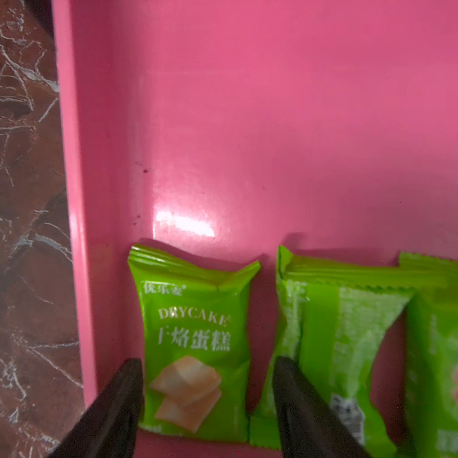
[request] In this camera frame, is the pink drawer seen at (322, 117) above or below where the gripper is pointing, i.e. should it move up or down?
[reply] Up
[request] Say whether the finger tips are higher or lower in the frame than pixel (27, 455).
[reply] Higher
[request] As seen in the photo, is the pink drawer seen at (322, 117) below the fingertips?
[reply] No
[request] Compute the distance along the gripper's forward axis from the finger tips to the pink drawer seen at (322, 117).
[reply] 36 mm
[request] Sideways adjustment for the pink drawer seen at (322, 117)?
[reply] 41 mm to the right
